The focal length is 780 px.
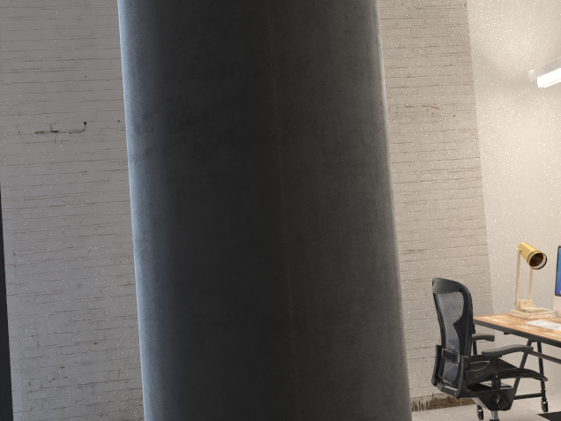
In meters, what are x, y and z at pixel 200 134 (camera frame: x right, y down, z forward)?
(-0.14, -0.13, 1.35)

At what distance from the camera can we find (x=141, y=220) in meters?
1.46

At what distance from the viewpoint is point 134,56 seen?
145 centimetres

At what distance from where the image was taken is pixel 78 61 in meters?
5.72

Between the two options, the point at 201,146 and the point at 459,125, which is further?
the point at 459,125

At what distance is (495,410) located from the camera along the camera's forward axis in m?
4.59

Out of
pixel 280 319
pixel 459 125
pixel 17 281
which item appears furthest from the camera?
pixel 459 125

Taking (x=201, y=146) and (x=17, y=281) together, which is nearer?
(x=201, y=146)

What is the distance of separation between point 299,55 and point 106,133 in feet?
15.0

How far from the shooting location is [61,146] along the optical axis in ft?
18.7

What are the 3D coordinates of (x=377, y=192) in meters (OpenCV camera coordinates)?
(0.18, -0.03, 1.44)

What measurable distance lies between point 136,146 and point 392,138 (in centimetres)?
475

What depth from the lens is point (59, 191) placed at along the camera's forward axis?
5675mm

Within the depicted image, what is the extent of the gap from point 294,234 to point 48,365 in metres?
4.72

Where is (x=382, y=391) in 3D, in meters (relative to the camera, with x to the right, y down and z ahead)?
(0.18, 0.32, 1.41)

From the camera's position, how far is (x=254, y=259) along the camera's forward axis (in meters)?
1.33

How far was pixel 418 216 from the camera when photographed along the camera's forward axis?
606 cm

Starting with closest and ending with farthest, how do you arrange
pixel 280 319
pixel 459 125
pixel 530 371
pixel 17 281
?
pixel 280 319 → pixel 530 371 → pixel 17 281 → pixel 459 125

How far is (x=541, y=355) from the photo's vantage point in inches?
197

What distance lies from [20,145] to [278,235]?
473 centimetres

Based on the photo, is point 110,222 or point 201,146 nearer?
point 201,146

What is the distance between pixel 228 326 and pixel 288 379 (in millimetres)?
136

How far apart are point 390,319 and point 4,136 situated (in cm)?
478
